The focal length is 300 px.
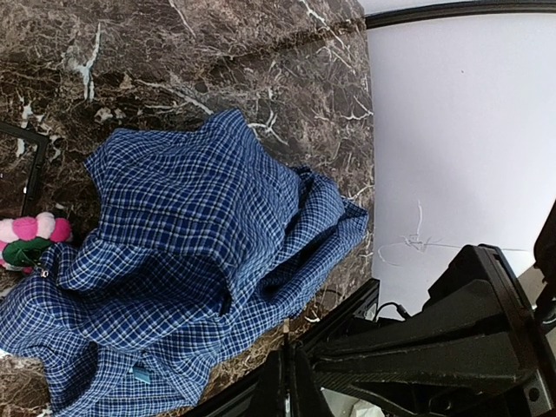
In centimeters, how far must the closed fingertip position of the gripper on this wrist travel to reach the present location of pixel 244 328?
14.7

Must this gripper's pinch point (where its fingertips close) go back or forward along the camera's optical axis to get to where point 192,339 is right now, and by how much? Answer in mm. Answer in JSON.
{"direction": "forward", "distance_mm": 71}

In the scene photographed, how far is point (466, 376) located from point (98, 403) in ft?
0.939

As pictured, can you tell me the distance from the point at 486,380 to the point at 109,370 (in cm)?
23.9

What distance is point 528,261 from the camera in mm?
514

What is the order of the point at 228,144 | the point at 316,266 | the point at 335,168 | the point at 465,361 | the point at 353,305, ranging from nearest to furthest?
the point at 465,361, the point at 228,144, the point at 316,266, the point at 335,168, the point at 353,305

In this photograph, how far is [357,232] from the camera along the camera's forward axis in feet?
1.371

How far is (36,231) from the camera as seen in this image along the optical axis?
13.7 cm

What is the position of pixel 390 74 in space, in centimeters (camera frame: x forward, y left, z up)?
(67.6, -29.7, 33.7)

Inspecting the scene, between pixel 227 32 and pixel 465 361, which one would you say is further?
pixel 227 32

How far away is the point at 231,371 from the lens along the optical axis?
0.346 meters

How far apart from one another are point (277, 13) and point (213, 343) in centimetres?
42.1

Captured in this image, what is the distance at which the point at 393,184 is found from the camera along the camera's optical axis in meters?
0.711

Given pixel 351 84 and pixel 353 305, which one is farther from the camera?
pixel 353 305

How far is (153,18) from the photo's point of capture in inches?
9.12

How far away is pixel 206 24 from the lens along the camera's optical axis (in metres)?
0.282

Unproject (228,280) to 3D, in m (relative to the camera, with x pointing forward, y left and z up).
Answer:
(0.126, 0.020, -0.032)

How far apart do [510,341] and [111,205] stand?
0.619ft

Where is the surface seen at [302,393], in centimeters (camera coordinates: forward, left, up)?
(6.7, -0.7, -4.9)

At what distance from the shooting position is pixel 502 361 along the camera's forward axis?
7.5 centimetres

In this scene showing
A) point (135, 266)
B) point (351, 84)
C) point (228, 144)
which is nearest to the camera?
point (135, 266)

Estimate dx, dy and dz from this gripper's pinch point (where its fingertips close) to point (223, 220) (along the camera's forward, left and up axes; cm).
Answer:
(4.3, 2.6, 4.7)

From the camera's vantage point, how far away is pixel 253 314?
236mm

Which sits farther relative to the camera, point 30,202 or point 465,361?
point 30,202

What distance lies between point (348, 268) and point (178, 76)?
1.621 feet

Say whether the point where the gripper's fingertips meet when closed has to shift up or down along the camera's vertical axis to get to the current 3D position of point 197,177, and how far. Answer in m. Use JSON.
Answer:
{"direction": "up", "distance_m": 0.070}

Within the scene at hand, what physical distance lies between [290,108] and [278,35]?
4.35 inches
